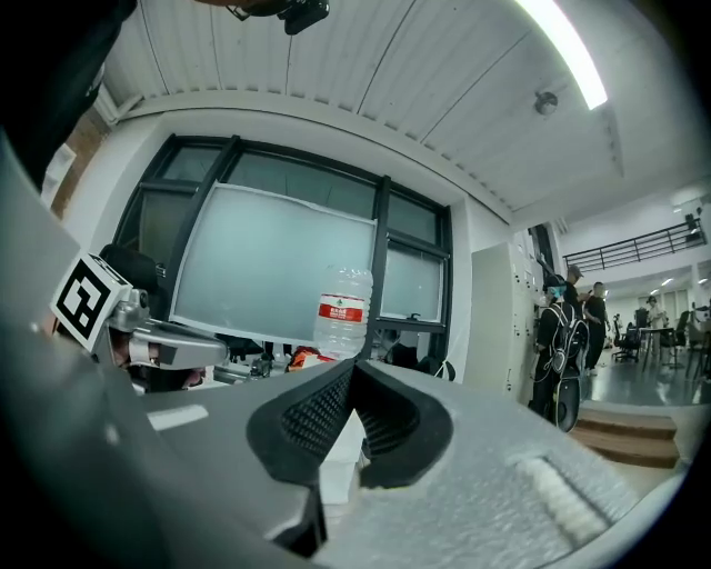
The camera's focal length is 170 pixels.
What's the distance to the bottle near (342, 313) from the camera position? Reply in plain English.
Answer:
0.66 m, roughly.
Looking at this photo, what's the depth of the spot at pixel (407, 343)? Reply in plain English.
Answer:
Looks like 1.66 m.
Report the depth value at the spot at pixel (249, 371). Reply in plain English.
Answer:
Looks like 1.14 m.
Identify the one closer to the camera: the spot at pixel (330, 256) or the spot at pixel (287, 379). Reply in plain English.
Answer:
The closer one is the spot at pixel (287, 379).
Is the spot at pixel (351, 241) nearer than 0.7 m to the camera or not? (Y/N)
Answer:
N.
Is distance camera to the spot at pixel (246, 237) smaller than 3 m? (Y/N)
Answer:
Y.
